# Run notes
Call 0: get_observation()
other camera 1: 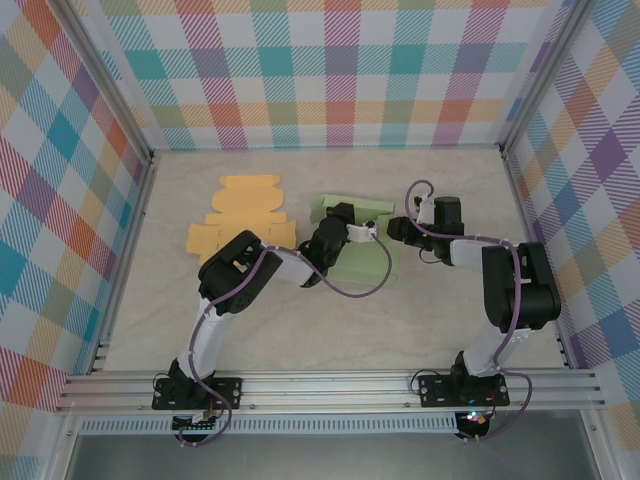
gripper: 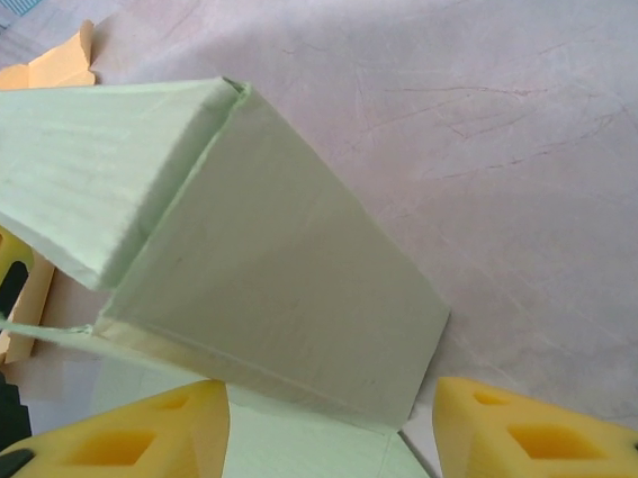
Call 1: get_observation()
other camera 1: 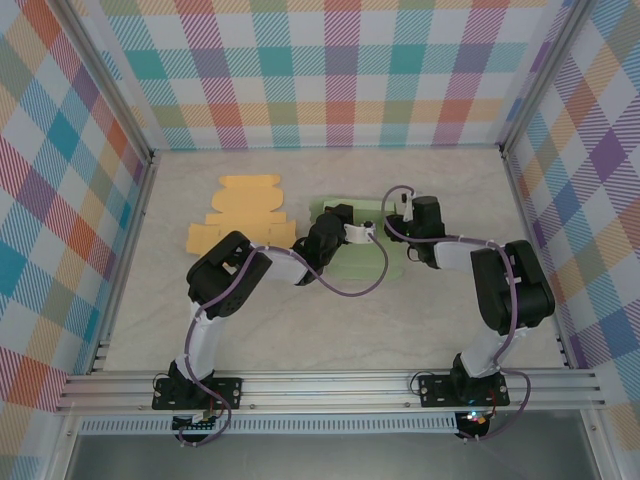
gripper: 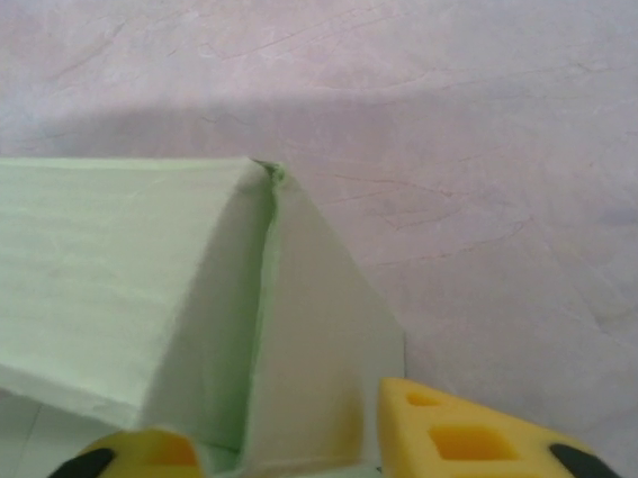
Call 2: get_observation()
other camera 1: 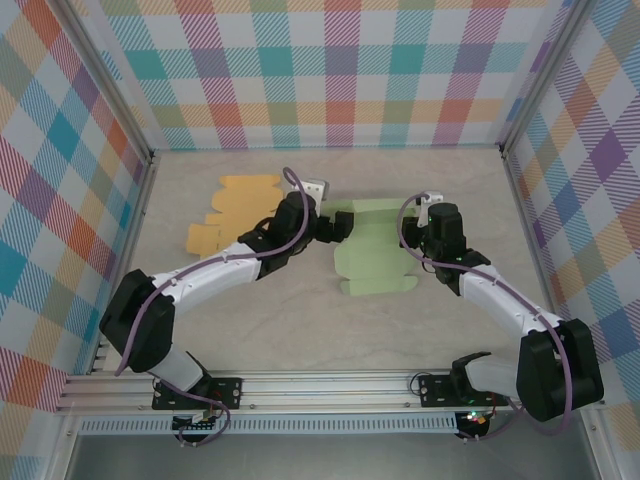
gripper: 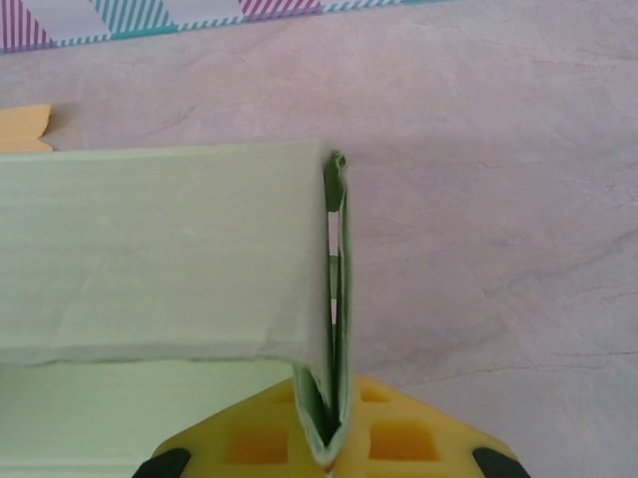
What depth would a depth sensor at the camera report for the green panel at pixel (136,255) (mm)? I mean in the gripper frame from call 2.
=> Estimated at 66 millimetres.
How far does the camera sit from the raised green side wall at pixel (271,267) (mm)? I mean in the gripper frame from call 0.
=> It's about 78 millimetres away.
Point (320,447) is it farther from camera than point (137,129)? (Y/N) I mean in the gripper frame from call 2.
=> N
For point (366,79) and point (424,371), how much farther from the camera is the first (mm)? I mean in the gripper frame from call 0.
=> Point (366,79) sits 48 millimetres further back.
